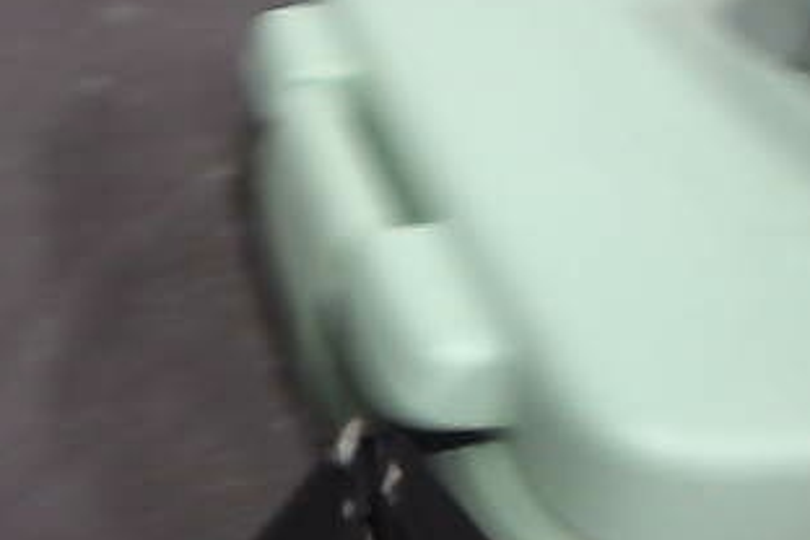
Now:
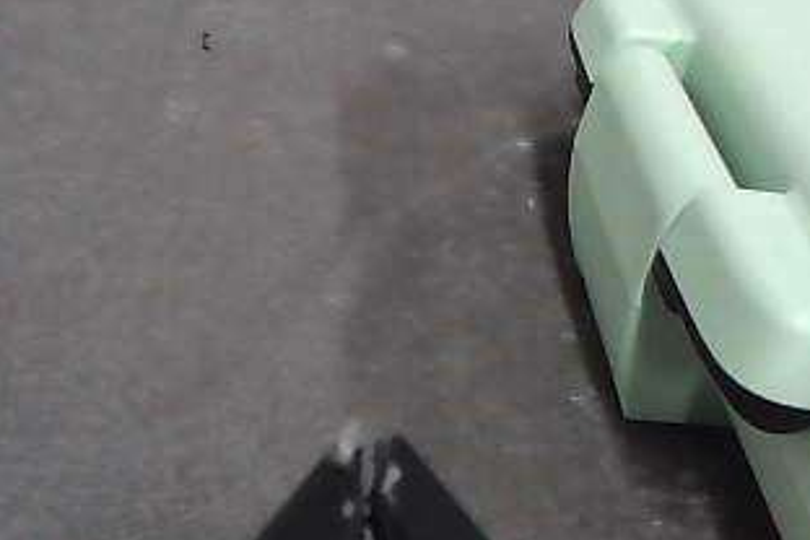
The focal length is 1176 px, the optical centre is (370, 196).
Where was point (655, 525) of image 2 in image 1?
out of view
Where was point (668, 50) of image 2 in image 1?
[334, 87]
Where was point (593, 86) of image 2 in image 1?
[264, 126]
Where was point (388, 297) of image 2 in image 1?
[92, 344]
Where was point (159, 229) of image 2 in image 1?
out of view
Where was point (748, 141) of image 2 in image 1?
[408, 175]
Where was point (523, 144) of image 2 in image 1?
[227, 172]
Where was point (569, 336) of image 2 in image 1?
[271, 362]
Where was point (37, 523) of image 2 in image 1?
out of view
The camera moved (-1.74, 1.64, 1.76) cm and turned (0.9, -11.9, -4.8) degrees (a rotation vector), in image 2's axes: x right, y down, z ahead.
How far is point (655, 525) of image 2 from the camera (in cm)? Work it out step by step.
Same point in image 1: out of view, so can't triangulate
Depth by eye ≈ 28.2 cm
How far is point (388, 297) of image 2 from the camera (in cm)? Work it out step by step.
Same point in image 1: (92, 344)
Lens distortion: small
With the camera's turn undone = (92, 344) rotated by (-0.9, 11.9, 4.8) degrees = (329, 345)
Parallax in x = 329 - 388 = -59 px
Pixels from centre = 329 - 370 = -41 px
Depth = (focal length × move right - pixels from centre × move ahead) / parallax = (1176 × (-1.74) - (-41) × 1.76) / (-59) = (-2046.24 - (-72.16)) / (-59) = -1974.08 / (-59) = 33.5 cm
